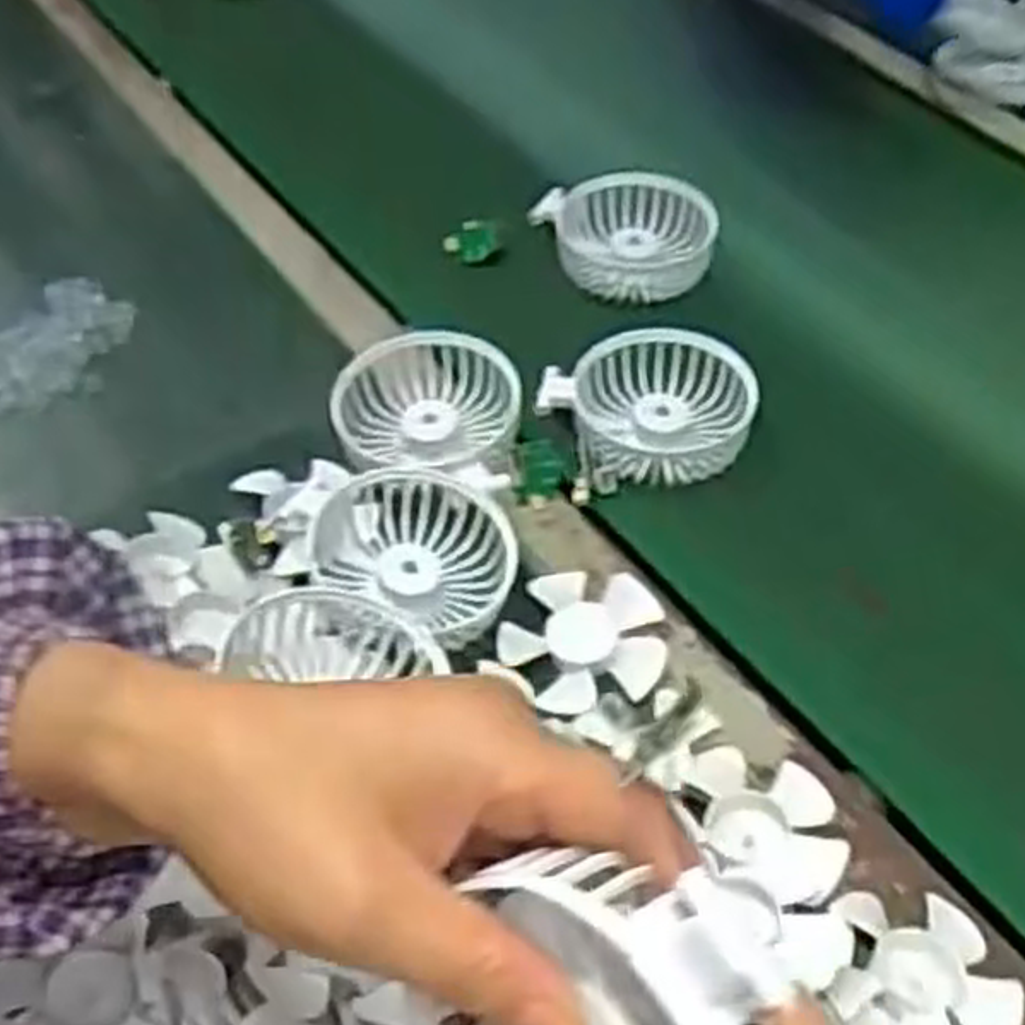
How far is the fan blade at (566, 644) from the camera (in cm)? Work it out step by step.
Endpoints: (485, 668), (670, 667)
Real size ≈ 7.9 cm
Size in the image = sqrt((670 - 485)^2 + (668 - 667)^2) = 185 px
Focal length ≈ 1310 px
Depth = focal length * real size / size in the image = 1310 * 7.9 / 185 = 55.9 cm
